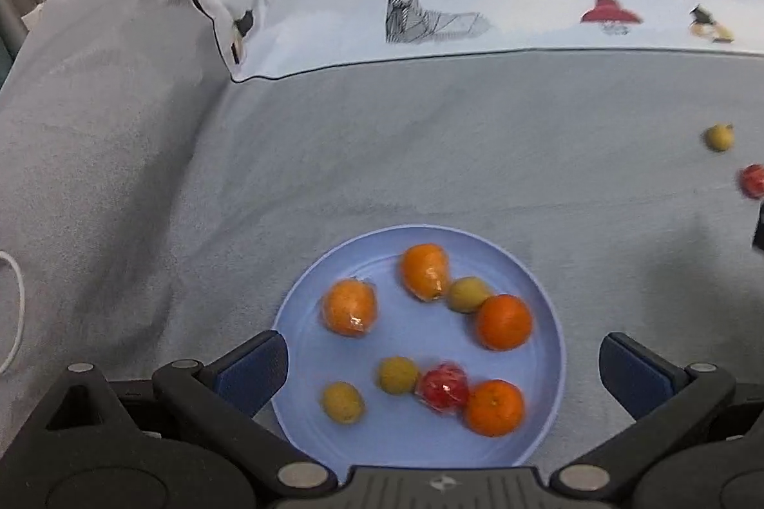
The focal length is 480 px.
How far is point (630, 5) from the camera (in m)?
0.538
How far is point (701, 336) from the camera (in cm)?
31.6
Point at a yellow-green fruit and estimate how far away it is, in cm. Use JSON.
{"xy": [340, 399], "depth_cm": 28.9}
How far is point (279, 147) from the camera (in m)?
0.444
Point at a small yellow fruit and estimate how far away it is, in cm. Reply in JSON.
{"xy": [469, 291], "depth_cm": 33.1}
